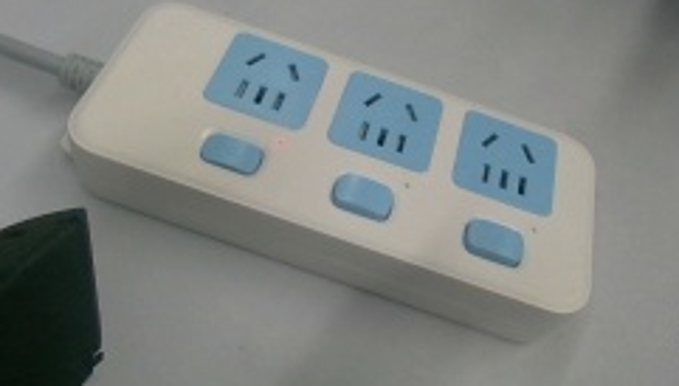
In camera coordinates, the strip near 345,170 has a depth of 7.5 inches.
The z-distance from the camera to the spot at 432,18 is 11.1 inches.
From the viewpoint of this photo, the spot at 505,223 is 7.5 inches away.
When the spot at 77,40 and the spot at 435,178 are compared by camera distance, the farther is the spot at 77,40.
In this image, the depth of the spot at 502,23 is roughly 11.3 inches.
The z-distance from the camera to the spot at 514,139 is 8.3 inches.
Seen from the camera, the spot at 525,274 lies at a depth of 7.2 inches.
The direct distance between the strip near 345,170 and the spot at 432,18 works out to 4.9 inches.
